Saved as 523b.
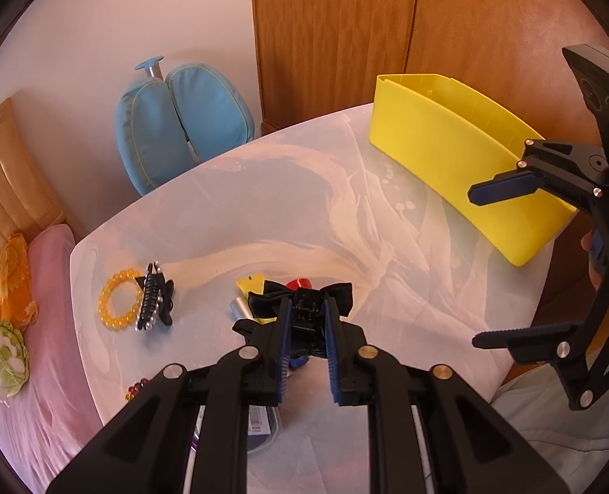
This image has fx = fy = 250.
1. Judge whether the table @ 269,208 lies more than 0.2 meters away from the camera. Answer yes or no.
yes
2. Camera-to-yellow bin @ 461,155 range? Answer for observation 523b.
0.244 meters
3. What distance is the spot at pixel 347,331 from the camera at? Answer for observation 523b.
0.094 meters
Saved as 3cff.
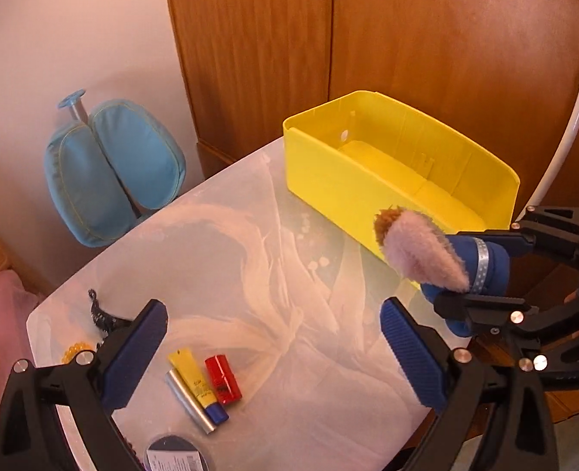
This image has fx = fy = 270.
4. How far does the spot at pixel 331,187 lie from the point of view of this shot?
0.346 meters
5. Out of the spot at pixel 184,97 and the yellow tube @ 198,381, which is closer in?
the yellow tube @ 198,381
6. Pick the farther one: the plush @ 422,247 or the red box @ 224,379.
the red box
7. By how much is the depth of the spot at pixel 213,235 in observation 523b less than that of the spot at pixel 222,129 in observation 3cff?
0.728 meters
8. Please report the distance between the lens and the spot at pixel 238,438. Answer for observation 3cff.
0.216 meters
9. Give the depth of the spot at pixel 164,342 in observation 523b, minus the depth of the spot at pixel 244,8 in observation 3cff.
-0.311 meters
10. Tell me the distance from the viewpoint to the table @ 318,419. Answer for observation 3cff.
0.231 meters
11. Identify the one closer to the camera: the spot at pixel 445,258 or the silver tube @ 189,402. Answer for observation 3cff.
the spot at pixel 445,258
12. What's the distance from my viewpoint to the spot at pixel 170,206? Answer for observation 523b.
0.303 meters
